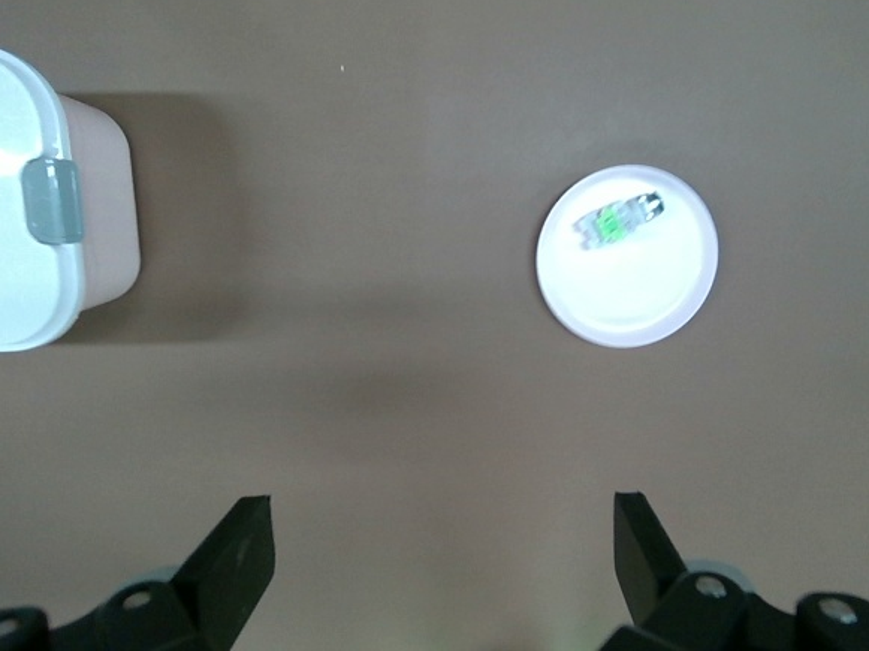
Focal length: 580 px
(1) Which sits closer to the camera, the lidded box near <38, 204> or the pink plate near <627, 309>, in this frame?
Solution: The lidded box
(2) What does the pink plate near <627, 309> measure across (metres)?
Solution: Approx. 0.188 metres
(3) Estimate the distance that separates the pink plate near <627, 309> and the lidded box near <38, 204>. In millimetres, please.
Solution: Approx. 530 millimetres
